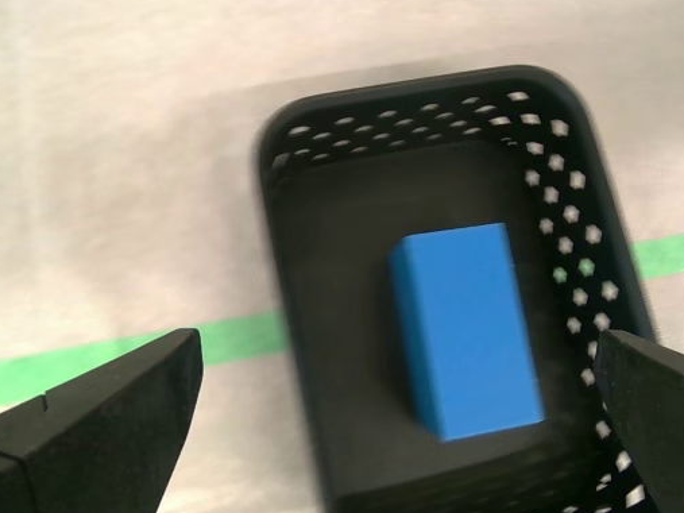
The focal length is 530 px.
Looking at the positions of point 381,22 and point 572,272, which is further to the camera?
point 381,22

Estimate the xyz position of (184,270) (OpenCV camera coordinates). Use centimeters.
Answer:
(-7.3, 0.7, 24.5)

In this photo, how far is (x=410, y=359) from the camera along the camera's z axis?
0.24 m

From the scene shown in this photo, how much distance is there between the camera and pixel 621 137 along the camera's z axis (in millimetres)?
278

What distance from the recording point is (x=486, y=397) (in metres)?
0.20

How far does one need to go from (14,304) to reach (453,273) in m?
0.19

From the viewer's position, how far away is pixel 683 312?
264mm

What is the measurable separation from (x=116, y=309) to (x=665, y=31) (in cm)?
32.5

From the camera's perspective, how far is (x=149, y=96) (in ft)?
0.85

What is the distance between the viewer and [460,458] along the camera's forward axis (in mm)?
238

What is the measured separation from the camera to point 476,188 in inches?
10.38

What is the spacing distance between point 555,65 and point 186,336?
26.1 centimetres

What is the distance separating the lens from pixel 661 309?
26.3 centimetres

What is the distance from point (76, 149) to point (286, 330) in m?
0.14

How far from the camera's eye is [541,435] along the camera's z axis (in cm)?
24.3

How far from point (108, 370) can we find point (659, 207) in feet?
0.92

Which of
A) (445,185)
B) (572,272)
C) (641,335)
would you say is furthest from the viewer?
(445,185)

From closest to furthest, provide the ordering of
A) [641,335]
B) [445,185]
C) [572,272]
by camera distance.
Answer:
[641,335], [572,272], [445,185]

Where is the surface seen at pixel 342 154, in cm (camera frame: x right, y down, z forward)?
(0.0, -4.8, 25.1)

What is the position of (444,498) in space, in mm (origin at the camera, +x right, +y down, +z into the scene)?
(46, 109, 234)

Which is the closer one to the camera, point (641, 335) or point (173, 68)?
point (641, 335)

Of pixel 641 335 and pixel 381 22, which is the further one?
pixel 381 22

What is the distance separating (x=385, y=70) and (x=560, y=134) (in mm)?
96
